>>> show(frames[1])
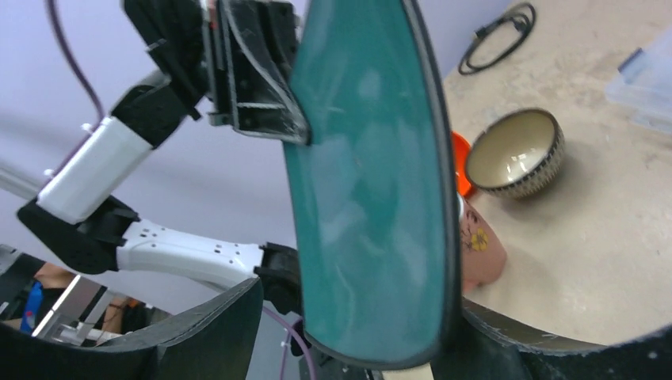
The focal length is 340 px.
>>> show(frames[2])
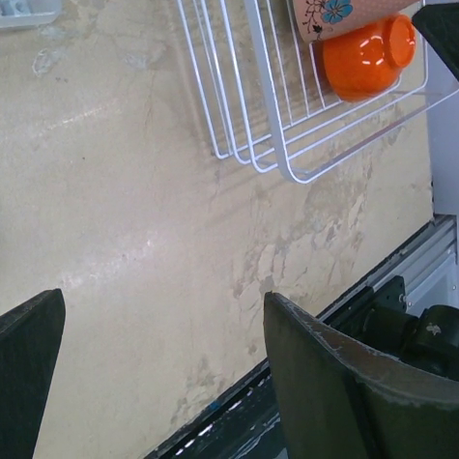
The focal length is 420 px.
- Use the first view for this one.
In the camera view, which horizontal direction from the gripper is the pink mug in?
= right
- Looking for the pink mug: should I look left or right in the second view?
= right
